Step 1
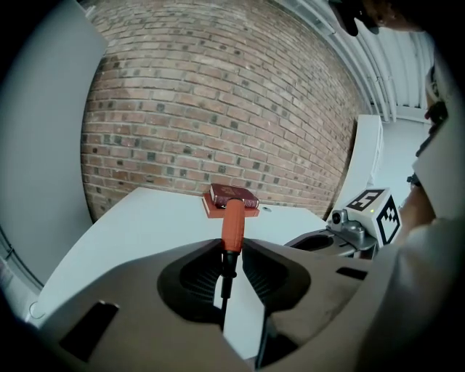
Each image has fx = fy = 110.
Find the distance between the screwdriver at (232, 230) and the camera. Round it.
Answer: around 11cm
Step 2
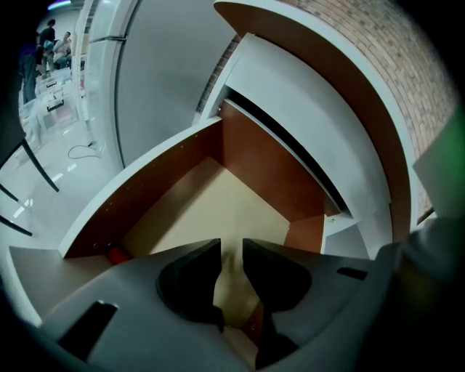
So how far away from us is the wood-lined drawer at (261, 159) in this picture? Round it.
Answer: around 19cm
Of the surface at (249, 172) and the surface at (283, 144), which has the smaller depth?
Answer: the surface at (283, 144)
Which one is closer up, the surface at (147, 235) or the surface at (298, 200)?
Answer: the surface at (147, 235)
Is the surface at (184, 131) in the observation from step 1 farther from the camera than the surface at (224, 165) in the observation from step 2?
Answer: yes
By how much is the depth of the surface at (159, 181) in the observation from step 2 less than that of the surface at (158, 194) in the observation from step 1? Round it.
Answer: 34cm
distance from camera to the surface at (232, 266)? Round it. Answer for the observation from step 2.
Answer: around 17cm
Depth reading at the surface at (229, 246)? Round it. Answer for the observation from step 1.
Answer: around 10cm
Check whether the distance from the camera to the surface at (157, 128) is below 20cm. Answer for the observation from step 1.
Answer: no
